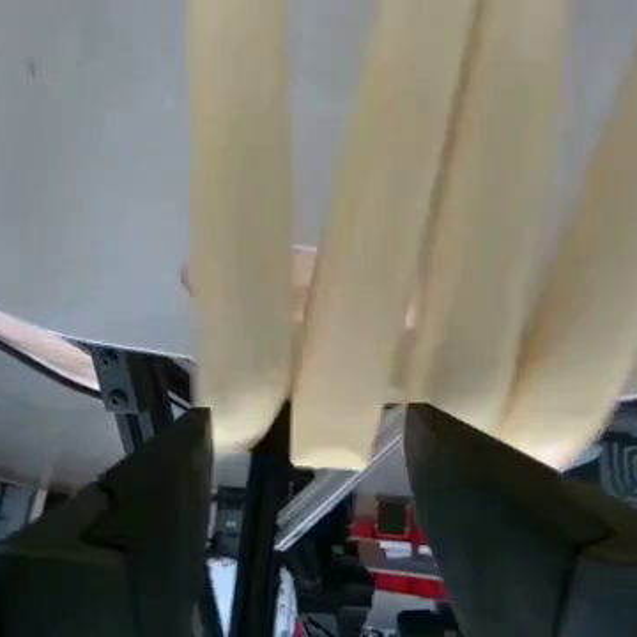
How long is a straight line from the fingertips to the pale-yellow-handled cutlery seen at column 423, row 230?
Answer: About 4.2 cm from the pale-yellow-handled cutlery seen at column 423, row 230.
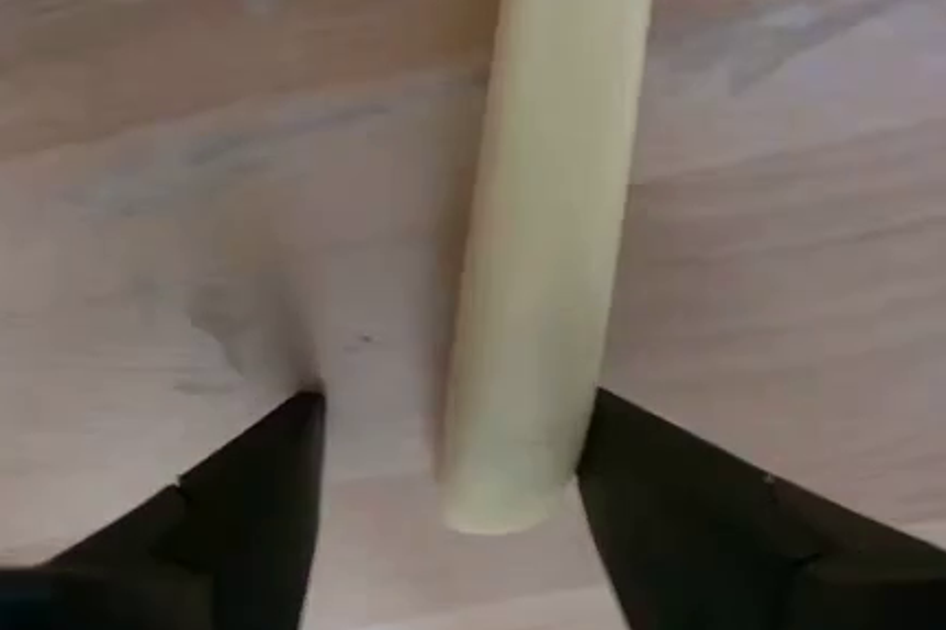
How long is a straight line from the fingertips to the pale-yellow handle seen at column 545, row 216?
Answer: About 3.9 cm from the pale-yellow handle seen at column 545, row 216.
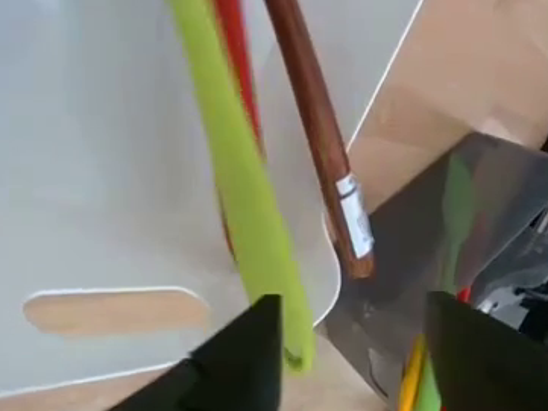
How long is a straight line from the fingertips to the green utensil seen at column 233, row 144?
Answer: About 5.6 cm from the green utensil seen at column 233, row 144.
